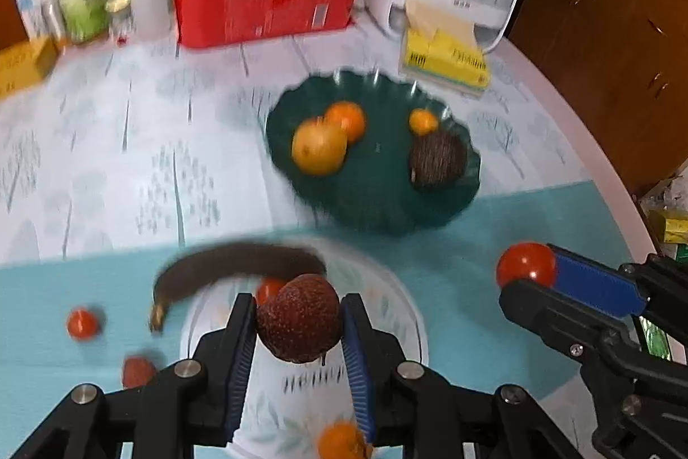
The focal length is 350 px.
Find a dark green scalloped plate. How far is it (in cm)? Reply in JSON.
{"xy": [373, 206], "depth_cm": 32.8}
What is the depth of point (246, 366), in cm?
9.7
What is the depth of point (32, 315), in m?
0.252
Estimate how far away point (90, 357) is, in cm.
24.1
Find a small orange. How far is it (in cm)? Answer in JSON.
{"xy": [343, 446], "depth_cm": 19.6}
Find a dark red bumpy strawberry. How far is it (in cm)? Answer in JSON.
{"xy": [299, 318], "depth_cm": 10.6}
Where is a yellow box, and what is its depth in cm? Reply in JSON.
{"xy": [11, 72], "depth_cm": 39.6}
